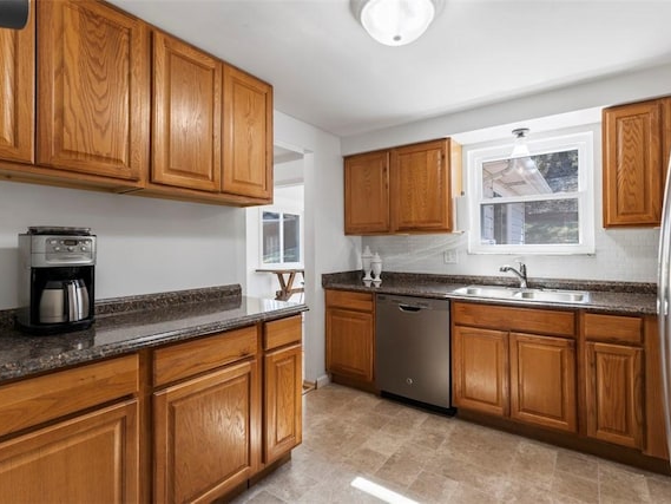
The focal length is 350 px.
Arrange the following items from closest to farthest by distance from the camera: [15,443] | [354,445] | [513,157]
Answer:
[15,443] < [354,445] < [513,157]

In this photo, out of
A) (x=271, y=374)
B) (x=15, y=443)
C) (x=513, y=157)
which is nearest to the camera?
(x=15, y=443)

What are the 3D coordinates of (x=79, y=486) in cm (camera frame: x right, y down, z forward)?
(-86, 80, 122)

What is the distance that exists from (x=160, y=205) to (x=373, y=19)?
153 cm

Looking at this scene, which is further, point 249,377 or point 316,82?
point 316,82

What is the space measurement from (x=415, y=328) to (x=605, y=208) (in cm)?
154

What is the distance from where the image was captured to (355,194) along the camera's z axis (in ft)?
11.2

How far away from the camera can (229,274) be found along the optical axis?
2452 mm

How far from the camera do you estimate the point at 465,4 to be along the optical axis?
5.08 feet

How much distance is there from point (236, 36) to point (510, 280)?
103 inches

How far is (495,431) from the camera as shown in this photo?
2.36 meters

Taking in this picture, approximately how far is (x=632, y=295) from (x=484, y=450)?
146cm

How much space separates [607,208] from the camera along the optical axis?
2218mm

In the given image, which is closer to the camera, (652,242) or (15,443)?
(15,443)

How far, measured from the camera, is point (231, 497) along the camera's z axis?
1.78 meters

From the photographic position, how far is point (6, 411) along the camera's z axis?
106cm

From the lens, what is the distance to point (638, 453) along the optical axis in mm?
1913

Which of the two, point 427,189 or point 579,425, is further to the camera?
point 427,189

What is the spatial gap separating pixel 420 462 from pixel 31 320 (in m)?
2.05

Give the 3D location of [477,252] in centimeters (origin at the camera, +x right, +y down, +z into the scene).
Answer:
(128, 0, 307)

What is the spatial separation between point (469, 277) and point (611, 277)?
1.02 m

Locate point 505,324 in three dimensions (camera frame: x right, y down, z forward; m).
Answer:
(1.15, 0.49, 2.29)

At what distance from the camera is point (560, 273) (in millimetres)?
2648
